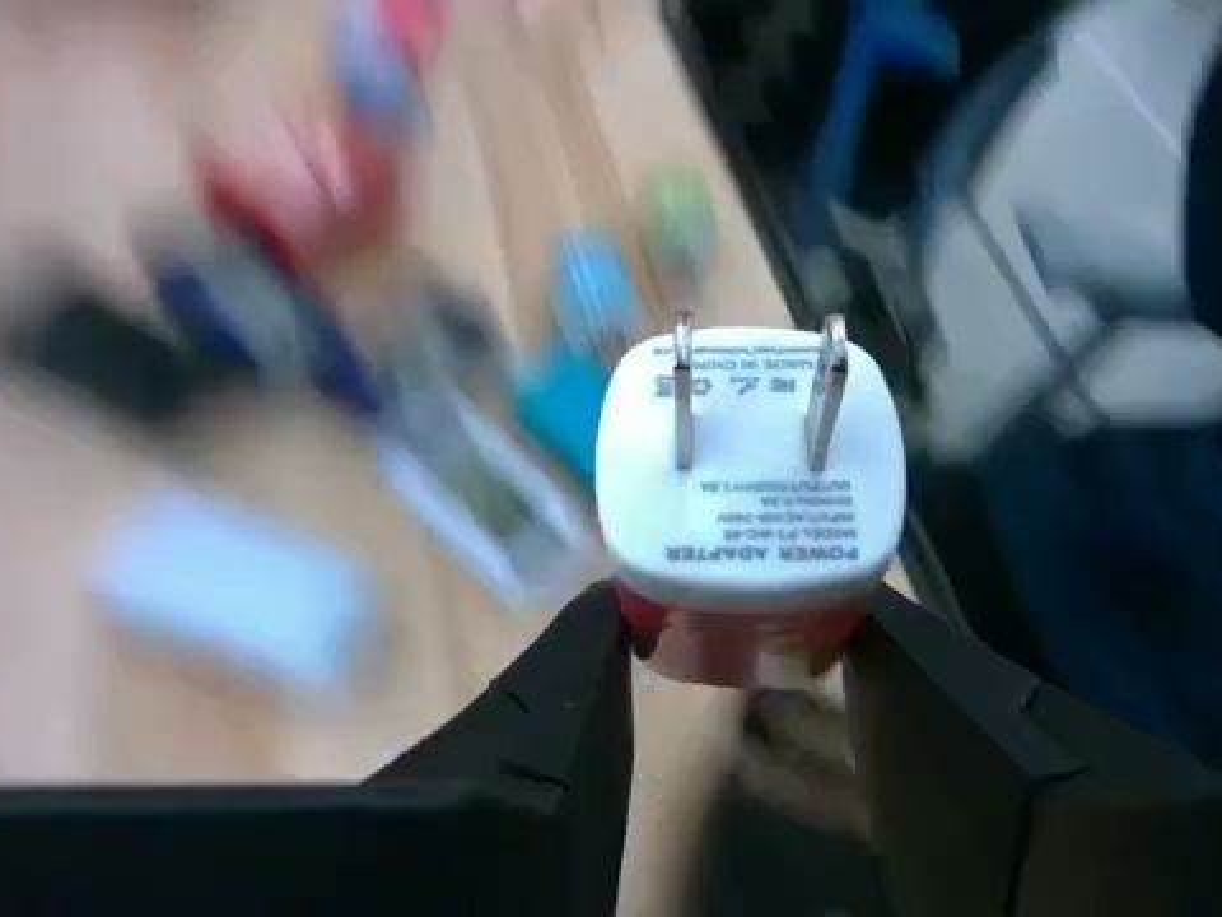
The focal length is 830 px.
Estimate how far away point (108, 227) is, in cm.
27.3
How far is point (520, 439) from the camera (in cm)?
29.4
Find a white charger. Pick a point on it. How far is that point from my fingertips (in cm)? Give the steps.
Where the fingertips would meet: at (745, 610), depth ≈ 11.0 cm
White charger: at (749, 454), depth ≈ 8.1 cm
Forward = object depth - fingertip depth = 8.1 - 11.0 = -2.9 cm
Right of the fingertips ≈ -0.2 cm
Down from the fingertips ≈ -2.0 cm
Distance = √(forward² + right² + down²) = √((-2.9)² + (-0.2)² + (-2.0)²) = 3.5 cm
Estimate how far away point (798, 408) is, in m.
0.08
